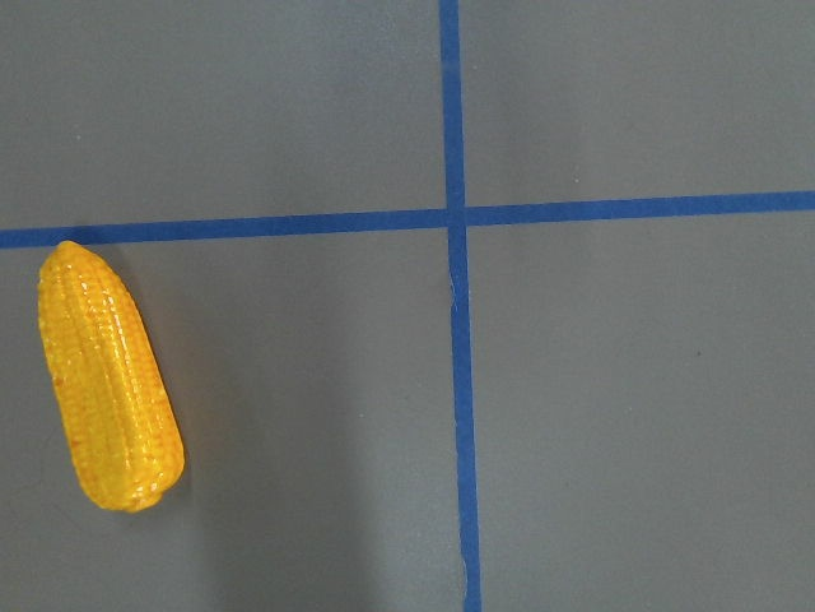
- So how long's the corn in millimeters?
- about 137mm
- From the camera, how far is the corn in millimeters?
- about 277mm
